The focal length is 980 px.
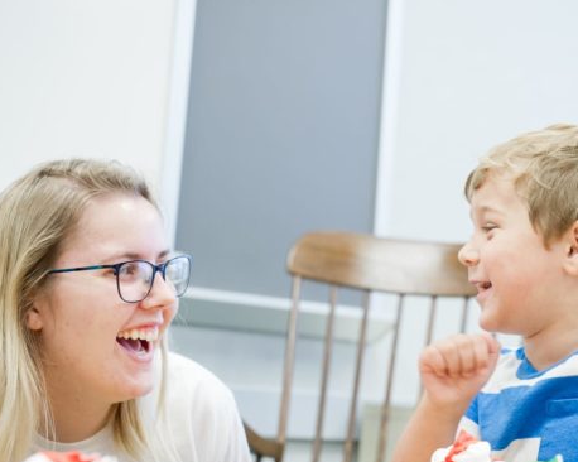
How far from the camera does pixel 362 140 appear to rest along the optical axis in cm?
247

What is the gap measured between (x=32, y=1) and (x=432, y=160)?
1098 millimetres

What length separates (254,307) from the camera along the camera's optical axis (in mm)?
2244

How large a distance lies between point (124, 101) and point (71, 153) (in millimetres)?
169

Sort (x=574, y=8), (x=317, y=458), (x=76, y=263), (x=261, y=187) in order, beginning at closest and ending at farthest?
(x=76, y=263), (x=317, y=458), (x=261, y=187), (x=574, y=8)

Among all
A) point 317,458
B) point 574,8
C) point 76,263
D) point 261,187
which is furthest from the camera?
point 574,8

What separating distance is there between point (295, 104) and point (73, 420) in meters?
1.23

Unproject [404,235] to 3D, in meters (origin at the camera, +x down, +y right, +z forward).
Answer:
(0.01, 0.30, 2.56)

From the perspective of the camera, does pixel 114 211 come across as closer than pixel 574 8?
Yes

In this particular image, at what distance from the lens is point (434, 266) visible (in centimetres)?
195

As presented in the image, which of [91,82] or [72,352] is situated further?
[91,82]

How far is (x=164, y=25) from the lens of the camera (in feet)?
7.16

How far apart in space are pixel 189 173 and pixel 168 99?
17 cm

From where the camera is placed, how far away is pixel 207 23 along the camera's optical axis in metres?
2.24

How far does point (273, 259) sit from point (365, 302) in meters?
0.38

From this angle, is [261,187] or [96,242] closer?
[96,242]

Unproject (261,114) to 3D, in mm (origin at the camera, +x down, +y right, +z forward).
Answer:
(-276, -64, 2323)

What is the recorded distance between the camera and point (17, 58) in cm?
201

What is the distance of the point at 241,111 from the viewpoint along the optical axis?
2.29 metres

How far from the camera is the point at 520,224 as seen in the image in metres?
1.25

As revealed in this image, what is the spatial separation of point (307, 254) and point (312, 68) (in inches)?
24.6

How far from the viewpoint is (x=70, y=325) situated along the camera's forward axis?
1.28m

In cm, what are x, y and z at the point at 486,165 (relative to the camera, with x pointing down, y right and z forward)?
(-9, 27, 131)
